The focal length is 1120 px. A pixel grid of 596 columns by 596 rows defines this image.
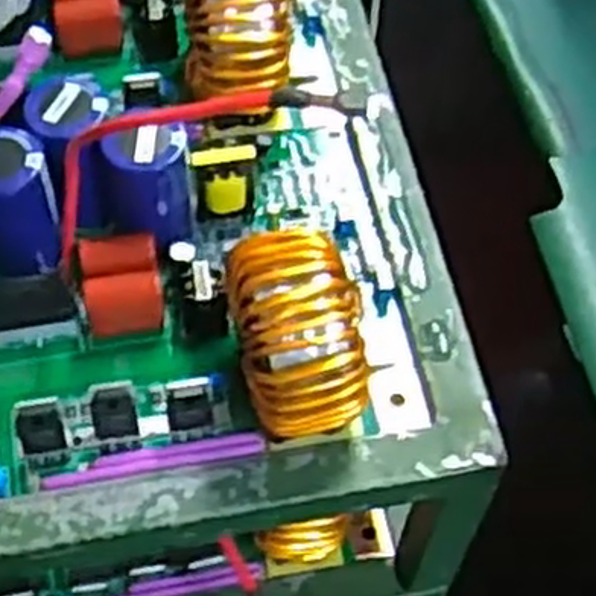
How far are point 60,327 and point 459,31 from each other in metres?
0.42

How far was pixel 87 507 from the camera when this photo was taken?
0.36 meters

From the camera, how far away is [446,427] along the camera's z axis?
37.9 cm

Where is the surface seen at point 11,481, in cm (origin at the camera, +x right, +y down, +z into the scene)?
(-9.5, 6.1, 36.9)

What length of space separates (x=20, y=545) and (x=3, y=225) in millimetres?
118

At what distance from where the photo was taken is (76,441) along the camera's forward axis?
14.82 inches

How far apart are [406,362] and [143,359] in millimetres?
93

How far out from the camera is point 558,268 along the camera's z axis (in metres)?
0.56

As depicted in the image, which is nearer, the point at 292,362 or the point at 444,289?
the point at 292,362

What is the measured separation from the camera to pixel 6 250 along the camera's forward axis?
16.08 inches

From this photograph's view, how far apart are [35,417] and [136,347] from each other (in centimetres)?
5.1

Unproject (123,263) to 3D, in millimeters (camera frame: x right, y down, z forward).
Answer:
(-61, -12, 394)

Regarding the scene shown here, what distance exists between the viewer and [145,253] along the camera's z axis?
39.4 centimetres

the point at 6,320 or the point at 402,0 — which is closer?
the point at 6,320

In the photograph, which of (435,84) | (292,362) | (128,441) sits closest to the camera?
(292,362)

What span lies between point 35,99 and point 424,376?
166mm

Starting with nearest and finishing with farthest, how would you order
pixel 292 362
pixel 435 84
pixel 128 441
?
pixel 292 362, pixel 128 441, pixel 435 84

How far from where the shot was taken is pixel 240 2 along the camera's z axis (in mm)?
413

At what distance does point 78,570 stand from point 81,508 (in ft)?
0.43

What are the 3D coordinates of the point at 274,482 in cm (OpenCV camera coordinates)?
(-0.8, 6.1, 36.8)

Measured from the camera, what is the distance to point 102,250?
0.39 m

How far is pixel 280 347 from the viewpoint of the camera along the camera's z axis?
338 mm
